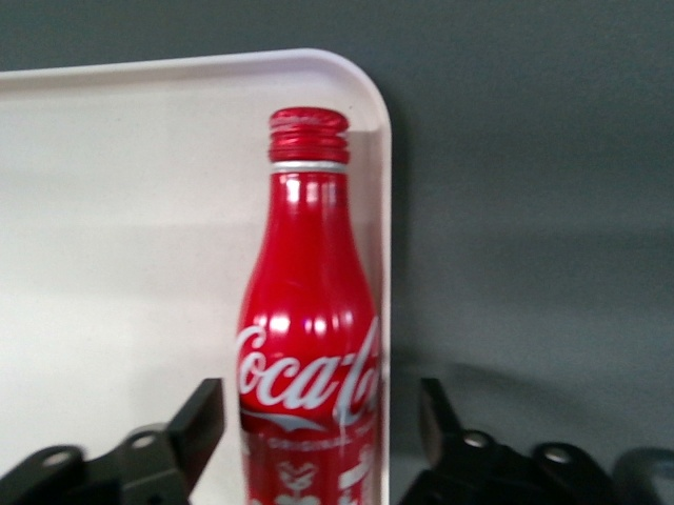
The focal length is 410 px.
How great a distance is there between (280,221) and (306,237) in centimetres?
1.1

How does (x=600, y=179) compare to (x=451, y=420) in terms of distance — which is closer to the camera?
(x=451, y=420)

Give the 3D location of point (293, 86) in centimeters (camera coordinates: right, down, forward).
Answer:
(-2.1, -7.1, 17.3)

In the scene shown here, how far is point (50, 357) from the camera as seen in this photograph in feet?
0.67

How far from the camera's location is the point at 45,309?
202mm

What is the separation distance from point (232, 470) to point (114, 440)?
0.208 ft

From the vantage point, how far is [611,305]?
0.530ft

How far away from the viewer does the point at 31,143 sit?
0.20 m

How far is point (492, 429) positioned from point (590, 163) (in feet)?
0.39

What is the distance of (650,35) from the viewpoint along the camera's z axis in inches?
5.92

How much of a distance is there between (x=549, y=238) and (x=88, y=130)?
0.693 feet

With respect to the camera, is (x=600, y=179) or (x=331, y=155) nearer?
(x=331, y=155)

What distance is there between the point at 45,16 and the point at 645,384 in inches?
12.15

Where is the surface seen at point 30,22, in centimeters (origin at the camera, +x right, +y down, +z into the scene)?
(-14.6, -10.8, 18.9)

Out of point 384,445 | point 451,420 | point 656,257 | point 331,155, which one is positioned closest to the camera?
point 451,420

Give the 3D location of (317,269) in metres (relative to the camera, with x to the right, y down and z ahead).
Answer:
(-0.008, 0.005, 0.133)

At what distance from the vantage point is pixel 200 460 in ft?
0.40

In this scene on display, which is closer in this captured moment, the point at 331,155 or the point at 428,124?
the point at 331,155

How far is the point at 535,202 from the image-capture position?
0.16 m

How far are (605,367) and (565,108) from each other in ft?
0.35

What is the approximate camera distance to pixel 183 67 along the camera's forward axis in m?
0.17

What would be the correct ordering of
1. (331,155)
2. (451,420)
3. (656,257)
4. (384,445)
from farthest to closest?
(384,445), (656,257), (331,155), (451,420)

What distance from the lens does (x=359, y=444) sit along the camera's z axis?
5.46 inches
